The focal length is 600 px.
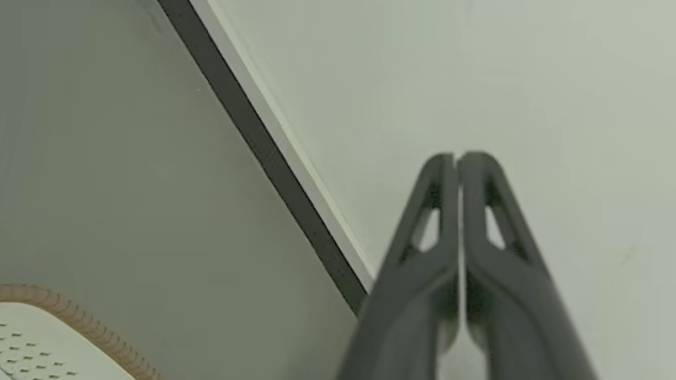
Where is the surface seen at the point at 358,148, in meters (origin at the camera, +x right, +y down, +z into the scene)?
(0.029, -0.056, 0.802)

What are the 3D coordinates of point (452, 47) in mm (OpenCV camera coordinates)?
(131, -165, 672)

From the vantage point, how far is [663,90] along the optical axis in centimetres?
62.2

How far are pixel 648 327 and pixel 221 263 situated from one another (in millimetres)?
605

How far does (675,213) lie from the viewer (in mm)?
713

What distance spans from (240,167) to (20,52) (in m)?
0.302

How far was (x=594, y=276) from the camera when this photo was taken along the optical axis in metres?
0.812

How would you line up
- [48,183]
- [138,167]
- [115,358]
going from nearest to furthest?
[115,358]
[48,183]
[138,167]

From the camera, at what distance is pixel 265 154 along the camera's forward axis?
2.773 ft

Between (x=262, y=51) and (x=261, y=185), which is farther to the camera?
(x=261, y=185)

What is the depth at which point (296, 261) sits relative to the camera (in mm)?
898

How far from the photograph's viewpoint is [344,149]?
0.809m

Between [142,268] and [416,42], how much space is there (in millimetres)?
383

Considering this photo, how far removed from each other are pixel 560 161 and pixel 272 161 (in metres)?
0.386

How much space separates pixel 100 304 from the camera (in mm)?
627

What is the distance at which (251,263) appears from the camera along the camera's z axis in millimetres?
817

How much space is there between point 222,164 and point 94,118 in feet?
0.606

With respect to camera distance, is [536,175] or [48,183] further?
[536,175]

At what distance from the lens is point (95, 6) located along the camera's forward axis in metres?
0.678

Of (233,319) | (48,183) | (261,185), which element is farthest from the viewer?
(261,185)

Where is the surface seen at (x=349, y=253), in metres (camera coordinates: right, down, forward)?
(0.020, 0.093, 0.910)

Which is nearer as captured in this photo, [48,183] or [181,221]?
[48,183]

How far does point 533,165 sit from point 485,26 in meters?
0.197
